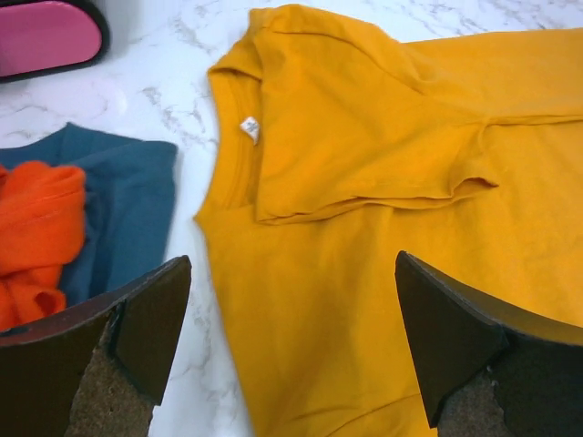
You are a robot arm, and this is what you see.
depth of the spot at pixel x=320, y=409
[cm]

17.0 centimeters

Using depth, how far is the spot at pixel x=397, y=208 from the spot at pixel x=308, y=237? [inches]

2.5 inches

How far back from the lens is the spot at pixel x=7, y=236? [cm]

17.3 centimeters

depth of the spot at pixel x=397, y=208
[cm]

24.1 centimeters

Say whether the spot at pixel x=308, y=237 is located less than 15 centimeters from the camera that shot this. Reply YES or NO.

NO

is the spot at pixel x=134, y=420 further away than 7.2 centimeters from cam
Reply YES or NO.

YES

